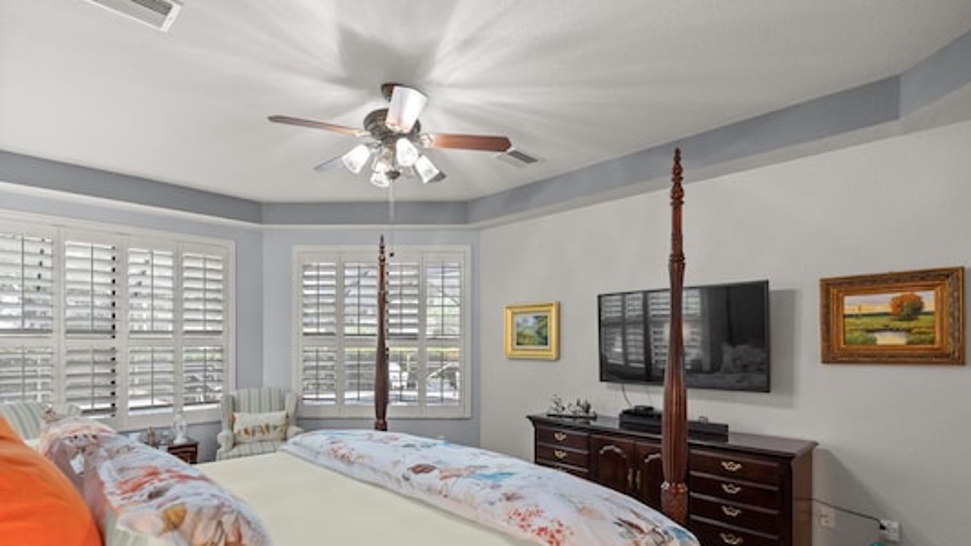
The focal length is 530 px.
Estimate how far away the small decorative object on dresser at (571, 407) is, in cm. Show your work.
Endpoints: (548, 407), (596, 413)
Physical span ≈ 37.7 cm
Span in the image = sqrt((596 - 548)^2 + (413 - 407)^2) = 48 px
Depth = focal length * physical span / span in the image = 530 * 37.7 / 48 = 416.3 cm
